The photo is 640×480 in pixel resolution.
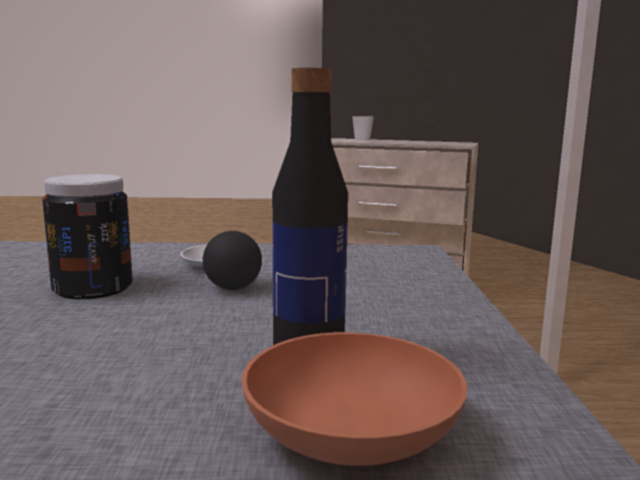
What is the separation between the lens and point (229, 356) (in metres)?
0.477

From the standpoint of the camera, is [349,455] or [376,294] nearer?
[349,455]

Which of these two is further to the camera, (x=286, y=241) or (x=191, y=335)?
(x=191, y=335)

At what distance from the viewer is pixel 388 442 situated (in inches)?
11.70

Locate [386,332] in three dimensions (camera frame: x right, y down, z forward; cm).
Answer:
(6.2, 8.6, 53.2)

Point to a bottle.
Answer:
(309, 218)

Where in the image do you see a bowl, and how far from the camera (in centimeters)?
[354,396], 40.6 centimeters

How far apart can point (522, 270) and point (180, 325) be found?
2689mm

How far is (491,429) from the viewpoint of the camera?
374mm

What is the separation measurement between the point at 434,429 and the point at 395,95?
14.400 feet

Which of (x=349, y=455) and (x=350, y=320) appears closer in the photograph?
(x=349, y=455)

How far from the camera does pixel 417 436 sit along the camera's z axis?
30.2cm

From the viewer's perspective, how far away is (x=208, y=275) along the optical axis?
627mm

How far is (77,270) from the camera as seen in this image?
1.954 ft

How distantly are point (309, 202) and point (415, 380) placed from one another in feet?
0.485

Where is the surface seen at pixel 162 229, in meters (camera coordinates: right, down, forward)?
(-1.046, -0.070, 3.804)

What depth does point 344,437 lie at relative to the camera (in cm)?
29.5

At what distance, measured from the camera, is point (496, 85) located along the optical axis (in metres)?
3.534

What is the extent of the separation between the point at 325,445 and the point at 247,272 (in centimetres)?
33.9
